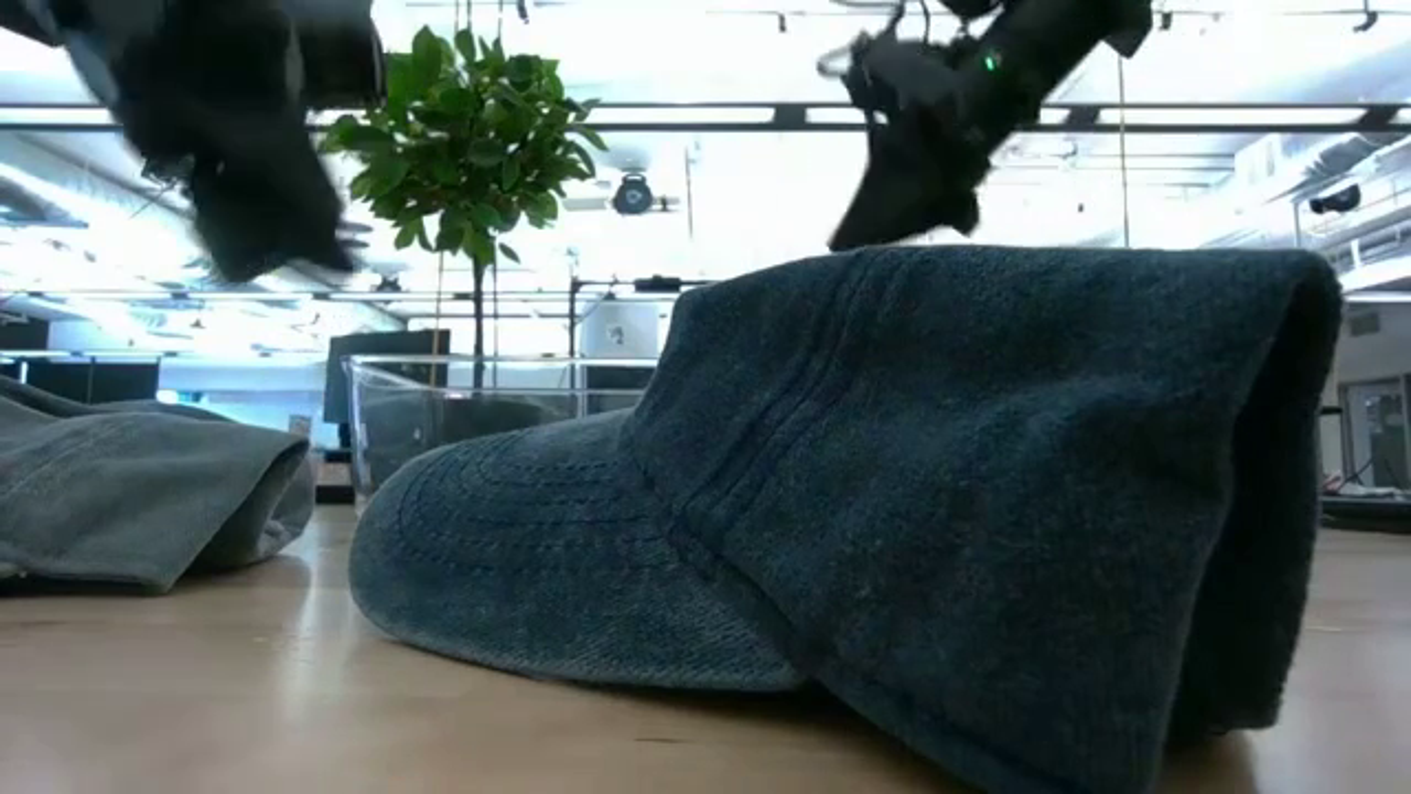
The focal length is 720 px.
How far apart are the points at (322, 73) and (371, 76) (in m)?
0.021
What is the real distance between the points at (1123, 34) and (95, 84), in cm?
52.3
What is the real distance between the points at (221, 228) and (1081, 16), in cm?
45.1
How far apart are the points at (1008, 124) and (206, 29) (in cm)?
39.6
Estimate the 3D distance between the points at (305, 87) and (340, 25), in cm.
3.6
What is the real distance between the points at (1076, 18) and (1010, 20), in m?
0.035
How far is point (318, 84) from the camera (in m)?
0.334
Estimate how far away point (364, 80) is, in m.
0.342
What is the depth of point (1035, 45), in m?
0.410
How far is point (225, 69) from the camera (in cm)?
26.7
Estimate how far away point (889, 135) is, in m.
0.413
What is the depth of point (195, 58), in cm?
25.6
